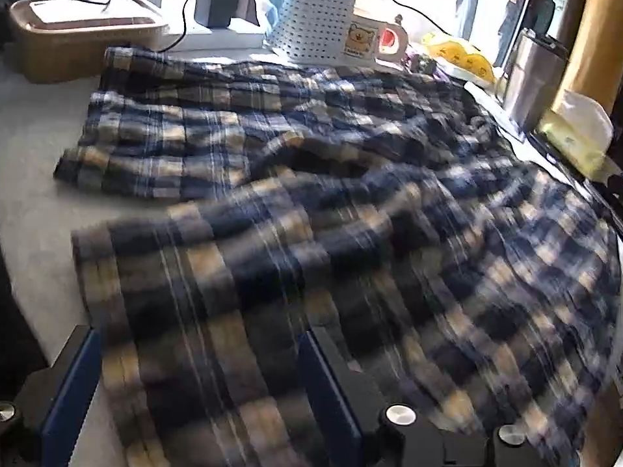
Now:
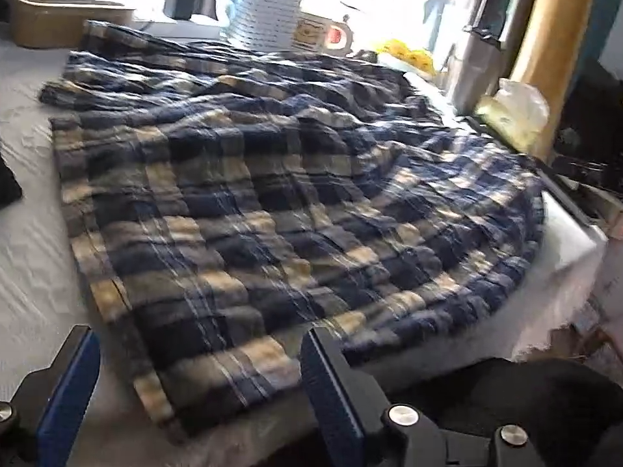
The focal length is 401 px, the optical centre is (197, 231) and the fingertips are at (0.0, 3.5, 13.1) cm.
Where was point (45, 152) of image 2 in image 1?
[68, 281]
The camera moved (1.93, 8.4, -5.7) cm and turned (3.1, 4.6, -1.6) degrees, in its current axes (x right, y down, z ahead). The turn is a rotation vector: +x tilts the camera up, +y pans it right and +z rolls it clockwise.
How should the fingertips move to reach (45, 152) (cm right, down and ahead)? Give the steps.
Match in image 1: (68, 281)
Lens distortion: small
Without the rotation = (68, 281) rotated by (-3.1, -4.6, 1.6) degrees = (28, 301)
Disparity in y = 301 - 152 = 149 px
Pixels from centre = 301 - 231 = 70 px
Depth = (focal length · move down - pixels from centre · move ahead) / disparity = (401 · 8.4 - 70 · (-5.7)) / 149 = (3368.4 - (-399)) / 149 = 3767.4 / 149 = 25.3 cm
Right of the camera ≈ -10.3 cm
Down from the camera ≈ -5.3 cm
From the fingertips = (right, down, depth) - fingertips = (-10.3, -5.3, 25.3) - (0.0, 3.5, 13.1) = (-10.3, -8.8, 12.2) cm
Would the fingertips close on that exact spot? no
